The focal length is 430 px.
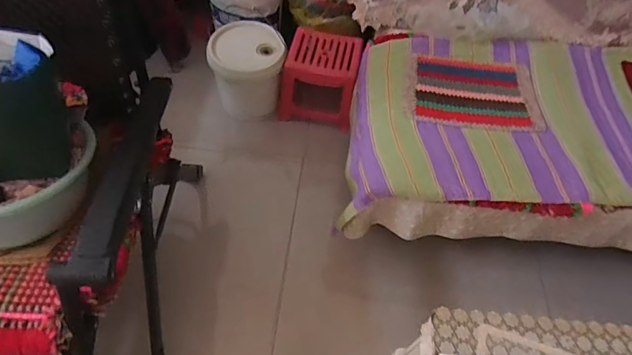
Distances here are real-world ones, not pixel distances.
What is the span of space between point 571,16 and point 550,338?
3.226 feet

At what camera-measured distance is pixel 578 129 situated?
1.133 meters

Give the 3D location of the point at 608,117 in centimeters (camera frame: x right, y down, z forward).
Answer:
(79.1, -16.2, 116.7)

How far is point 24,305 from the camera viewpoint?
2.540ft

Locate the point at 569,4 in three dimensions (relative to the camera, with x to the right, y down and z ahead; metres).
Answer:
(0.746, -0.510, 1.272)

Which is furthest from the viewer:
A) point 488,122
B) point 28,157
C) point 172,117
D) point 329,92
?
point 172,117

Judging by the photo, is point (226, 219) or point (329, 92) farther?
point (226, 219)

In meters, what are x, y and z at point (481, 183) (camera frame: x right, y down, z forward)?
(0.399, 0.015, 1.038)

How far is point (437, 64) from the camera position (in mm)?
1266

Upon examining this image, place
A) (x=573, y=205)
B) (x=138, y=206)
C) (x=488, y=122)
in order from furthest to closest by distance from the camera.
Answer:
(x=488, y=122) > (x=573, y=205) > (x=138, y=206)

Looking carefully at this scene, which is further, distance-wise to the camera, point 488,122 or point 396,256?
point 396,256

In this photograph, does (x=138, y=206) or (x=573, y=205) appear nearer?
(x=138, y=206)

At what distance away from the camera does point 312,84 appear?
147.3cm

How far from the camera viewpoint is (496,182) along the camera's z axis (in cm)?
103.7

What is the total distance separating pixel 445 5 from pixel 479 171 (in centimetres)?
54.0

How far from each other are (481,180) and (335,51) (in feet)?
2.369

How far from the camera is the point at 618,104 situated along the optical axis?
1.188 metres

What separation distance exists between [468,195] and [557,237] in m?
0.326

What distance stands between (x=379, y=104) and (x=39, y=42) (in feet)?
2.558

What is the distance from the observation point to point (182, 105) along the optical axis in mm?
1700

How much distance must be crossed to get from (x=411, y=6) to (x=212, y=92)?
2.628 feet

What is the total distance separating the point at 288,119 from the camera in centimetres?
161.5

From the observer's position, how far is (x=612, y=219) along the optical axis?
41.96 inches
